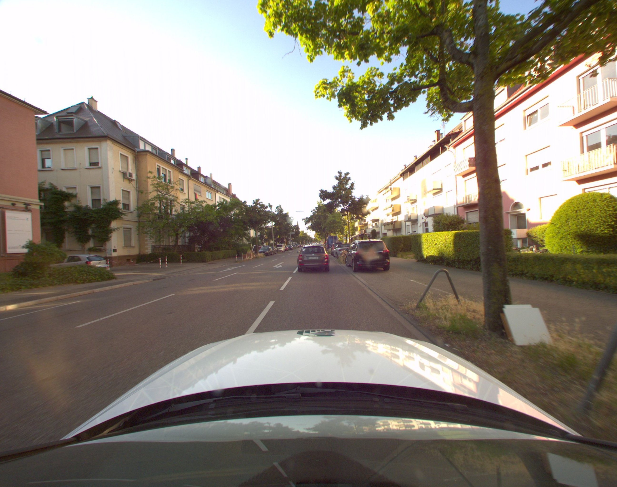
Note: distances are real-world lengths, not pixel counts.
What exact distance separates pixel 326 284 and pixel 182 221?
21912 millimetres

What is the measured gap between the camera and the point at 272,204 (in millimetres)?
33262

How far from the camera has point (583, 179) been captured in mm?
12143

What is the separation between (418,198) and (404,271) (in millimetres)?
24029

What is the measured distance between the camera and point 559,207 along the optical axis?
440 inches

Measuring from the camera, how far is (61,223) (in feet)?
69.1

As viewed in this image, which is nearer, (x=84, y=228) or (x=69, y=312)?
(x=69, y=312)

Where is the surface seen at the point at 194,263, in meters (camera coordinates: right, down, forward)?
(-11.81, 2.10, 23.09)

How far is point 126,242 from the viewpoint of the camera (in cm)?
2332

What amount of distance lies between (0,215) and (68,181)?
929 cm

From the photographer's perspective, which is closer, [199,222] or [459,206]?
[459,206]

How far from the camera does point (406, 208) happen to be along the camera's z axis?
3571 cm

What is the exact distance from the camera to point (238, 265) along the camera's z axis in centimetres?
1926

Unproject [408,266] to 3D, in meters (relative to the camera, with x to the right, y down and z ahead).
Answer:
(5.30, 1.32, 12.84)

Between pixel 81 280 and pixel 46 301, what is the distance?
14.1ft

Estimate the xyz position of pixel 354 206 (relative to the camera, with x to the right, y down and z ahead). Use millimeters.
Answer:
(3197, -2672, 17753)

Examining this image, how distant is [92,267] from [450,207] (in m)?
29.4

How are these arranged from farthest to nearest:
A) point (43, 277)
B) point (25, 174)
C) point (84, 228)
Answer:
1. point (84, 228)
2. point (25, 174)
3. point (43, 277)

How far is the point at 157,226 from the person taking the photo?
74.1 feet

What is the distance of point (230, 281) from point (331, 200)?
1132 centimetres

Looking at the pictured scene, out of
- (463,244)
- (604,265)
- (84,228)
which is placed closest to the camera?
(604,265)

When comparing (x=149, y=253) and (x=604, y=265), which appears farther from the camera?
(x=149, y=253)

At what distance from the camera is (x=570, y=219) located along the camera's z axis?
10.4 metres
